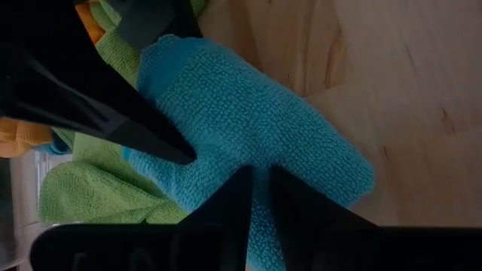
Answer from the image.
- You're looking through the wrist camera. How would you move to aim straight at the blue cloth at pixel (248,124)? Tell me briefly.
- Move 8mm to the left and 26mm up.
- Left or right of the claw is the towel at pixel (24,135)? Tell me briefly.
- I'm going with left.
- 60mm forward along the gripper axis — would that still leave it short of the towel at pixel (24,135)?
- yes
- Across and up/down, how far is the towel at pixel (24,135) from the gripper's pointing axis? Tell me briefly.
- Go 221mm to the left and 22mm down.
